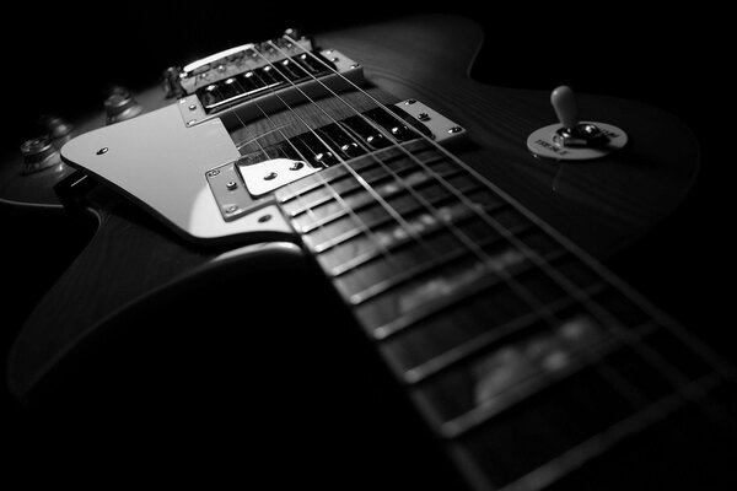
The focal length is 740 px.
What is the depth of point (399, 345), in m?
0.19
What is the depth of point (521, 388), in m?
0.17
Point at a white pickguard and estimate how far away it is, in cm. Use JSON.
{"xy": [167, 171], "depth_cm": 28.5}
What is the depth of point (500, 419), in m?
0.17
